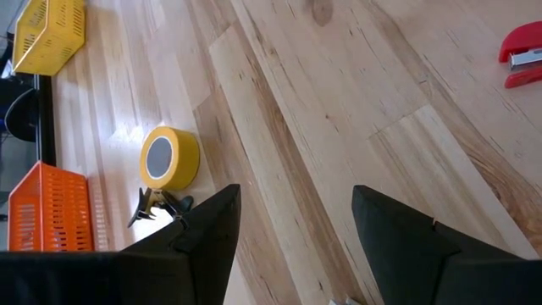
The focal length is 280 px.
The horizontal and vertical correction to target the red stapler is 0.108 m right and 0.061 m up.
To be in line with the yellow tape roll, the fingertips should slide 0.106 m left.
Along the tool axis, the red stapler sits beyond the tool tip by 0.043 m.
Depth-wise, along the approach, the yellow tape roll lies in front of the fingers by 0.143 m.
